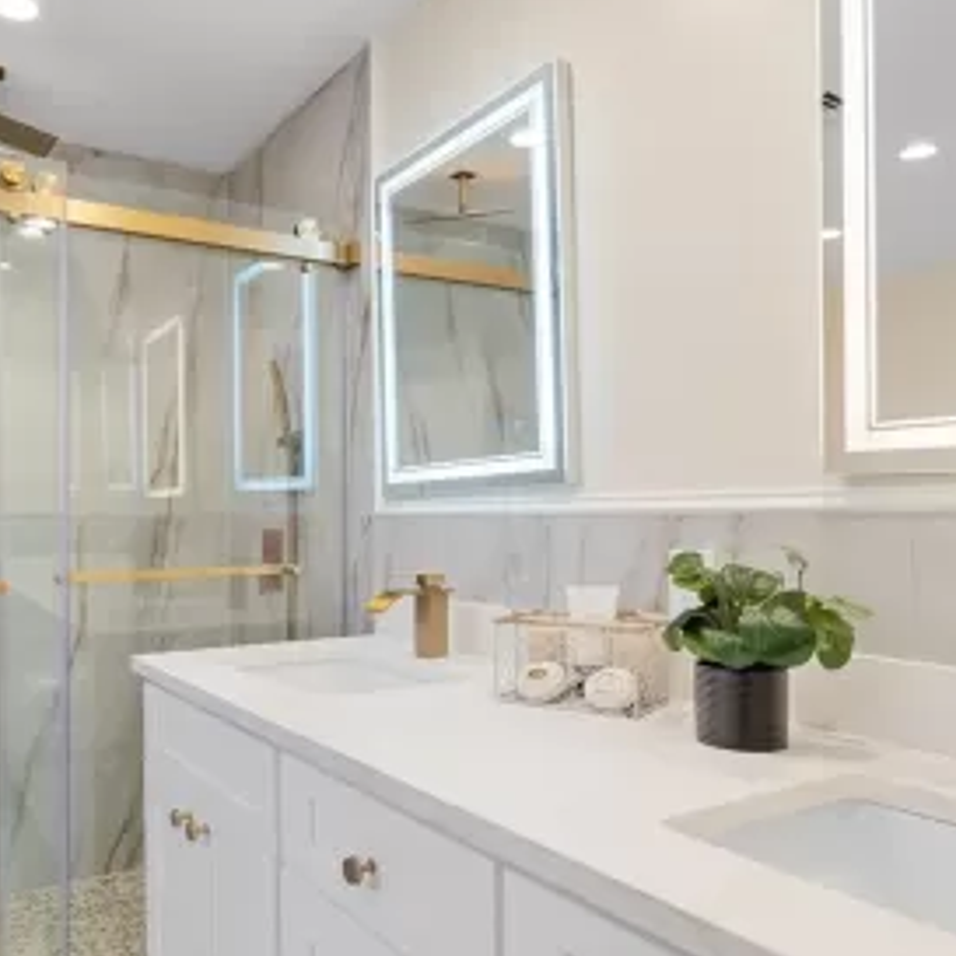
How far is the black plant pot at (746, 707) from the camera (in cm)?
113.7
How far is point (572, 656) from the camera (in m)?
1.445
